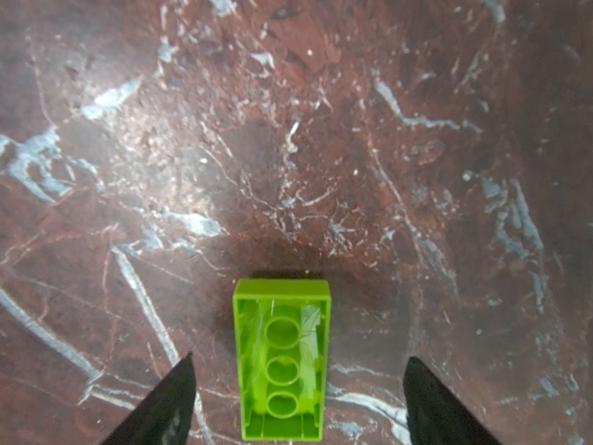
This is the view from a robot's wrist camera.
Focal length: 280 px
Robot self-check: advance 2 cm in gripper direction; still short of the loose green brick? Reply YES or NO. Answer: NO
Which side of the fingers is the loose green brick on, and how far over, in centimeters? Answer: Left by 0.7 cm
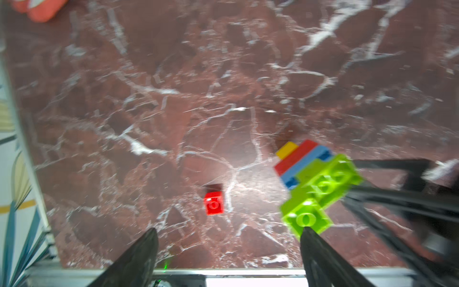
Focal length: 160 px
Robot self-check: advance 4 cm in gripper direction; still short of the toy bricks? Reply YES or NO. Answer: YES
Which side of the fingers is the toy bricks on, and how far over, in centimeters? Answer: Right by 8.8 cm
